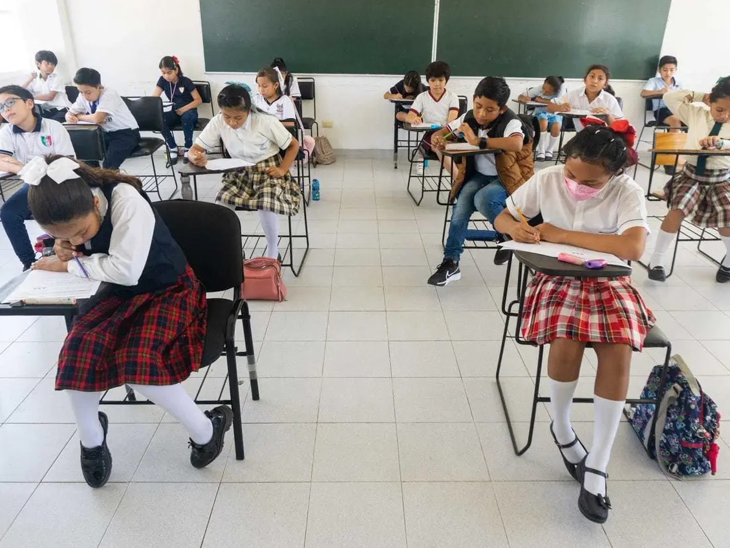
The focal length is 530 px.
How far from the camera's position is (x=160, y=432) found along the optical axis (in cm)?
201

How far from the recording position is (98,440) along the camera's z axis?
1.73 m

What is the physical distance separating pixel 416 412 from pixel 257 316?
111 centimetres

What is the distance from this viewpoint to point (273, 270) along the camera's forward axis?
2.93 metres

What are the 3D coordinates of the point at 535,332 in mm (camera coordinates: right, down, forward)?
(549, 190, 1716)

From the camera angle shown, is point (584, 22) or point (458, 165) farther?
point (584, 22)

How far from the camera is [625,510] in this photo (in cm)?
168

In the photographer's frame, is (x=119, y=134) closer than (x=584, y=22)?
Yes

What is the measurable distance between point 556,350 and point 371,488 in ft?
2.47

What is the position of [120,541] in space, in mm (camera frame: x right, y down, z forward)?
(-724, 791, 1578)

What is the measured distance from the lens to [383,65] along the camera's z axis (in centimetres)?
630

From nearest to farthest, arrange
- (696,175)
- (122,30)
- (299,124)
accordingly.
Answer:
(696,175)
(299,124)
(122,30)

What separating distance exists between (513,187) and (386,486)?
1.93m

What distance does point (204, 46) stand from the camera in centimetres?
618

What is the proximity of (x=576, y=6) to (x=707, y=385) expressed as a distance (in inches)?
207

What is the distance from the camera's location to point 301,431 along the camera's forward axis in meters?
2.01

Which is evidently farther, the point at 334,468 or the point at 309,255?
the point at 309,255

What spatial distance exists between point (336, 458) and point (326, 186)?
150 inches

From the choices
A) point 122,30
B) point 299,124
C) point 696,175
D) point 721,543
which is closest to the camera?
point 721,543

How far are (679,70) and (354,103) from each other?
3.89 meters

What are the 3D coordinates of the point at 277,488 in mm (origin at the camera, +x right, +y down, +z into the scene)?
(-288, 709, 1758)

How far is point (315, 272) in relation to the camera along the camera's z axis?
3395mm

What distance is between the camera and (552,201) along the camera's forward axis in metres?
1.82
